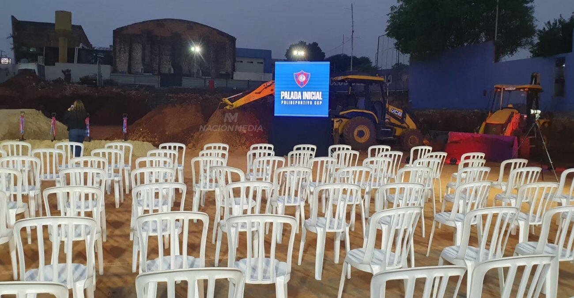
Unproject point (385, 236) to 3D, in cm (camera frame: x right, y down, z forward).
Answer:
(72, 64, 298)

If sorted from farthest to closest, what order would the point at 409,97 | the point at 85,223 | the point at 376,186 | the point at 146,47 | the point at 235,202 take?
the point at 146,47
the point at 409,97
the point at 376,186
the point at 235,202
the point at 85,223

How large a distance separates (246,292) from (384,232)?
1.14m

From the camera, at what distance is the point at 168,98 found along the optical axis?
19062 millimetres

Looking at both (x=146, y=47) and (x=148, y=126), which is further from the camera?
(x=146, y=47)

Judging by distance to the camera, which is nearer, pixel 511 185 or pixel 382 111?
pixel 511 185

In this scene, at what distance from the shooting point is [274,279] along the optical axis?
2438 millimetres

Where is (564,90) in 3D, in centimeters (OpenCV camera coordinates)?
(845, -178, 1244)

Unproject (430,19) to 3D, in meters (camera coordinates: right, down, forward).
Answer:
(6.43, -5.81, 18.33)

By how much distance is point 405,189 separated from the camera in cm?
342

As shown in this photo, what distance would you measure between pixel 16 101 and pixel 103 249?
16.4m

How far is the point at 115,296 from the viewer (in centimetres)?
296

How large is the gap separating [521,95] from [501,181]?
9.59 metres

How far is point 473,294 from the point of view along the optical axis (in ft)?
5.39

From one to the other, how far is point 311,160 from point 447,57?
14.8 m

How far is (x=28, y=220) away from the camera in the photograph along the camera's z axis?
210cm

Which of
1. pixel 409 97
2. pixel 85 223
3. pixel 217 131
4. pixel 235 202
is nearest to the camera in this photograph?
pixel 85 223

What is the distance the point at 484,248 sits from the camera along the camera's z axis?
2879mm

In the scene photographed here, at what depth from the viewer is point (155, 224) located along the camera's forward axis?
3260 mm

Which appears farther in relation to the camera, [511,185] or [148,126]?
[148,126]

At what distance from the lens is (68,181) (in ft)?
19.9

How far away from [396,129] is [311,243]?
9.08 m

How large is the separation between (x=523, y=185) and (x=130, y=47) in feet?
83.6
